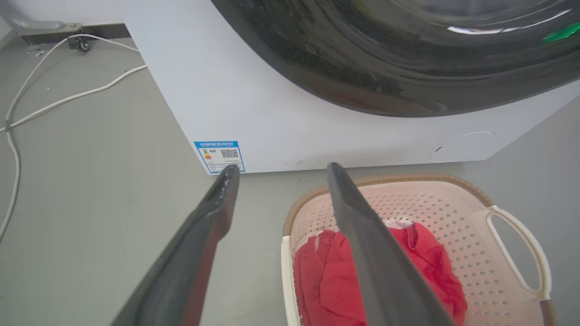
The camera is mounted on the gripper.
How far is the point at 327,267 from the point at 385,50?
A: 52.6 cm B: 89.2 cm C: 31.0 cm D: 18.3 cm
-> C
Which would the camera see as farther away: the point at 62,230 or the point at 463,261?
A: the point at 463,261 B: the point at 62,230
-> B
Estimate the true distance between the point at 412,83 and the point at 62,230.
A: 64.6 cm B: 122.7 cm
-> A
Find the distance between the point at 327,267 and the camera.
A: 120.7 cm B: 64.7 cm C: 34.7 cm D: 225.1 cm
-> C
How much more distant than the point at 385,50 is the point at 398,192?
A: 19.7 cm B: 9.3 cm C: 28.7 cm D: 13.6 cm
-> D
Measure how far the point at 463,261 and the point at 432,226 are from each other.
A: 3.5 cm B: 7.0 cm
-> B
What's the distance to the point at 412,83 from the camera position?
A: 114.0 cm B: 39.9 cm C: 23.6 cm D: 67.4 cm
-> C
